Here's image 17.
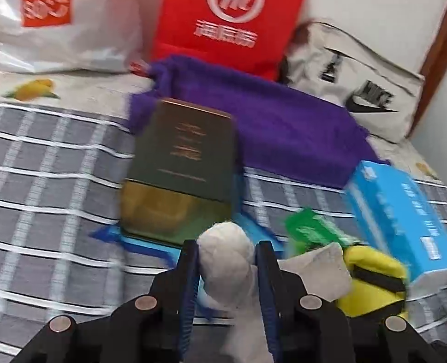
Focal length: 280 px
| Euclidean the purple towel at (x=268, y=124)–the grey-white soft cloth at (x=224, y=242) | 12 inches. |
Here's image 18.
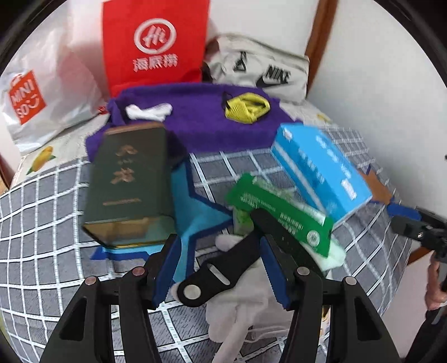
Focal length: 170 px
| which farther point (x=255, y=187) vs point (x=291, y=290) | Point (x=255, y=187). |
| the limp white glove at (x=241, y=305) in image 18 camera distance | 4 inches. |
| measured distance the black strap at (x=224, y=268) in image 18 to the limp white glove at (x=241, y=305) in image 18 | 1 inch. |
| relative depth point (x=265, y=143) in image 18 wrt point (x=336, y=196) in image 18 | 4 inches. |
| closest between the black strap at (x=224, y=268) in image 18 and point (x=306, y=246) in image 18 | The black strap at (x=224, y=268) in image 18. |
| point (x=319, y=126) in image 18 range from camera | 15 inches. |
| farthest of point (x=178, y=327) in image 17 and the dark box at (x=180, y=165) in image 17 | The dark box at (x=180, y=165) in image 17. |
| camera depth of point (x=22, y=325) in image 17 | 5 inches. |
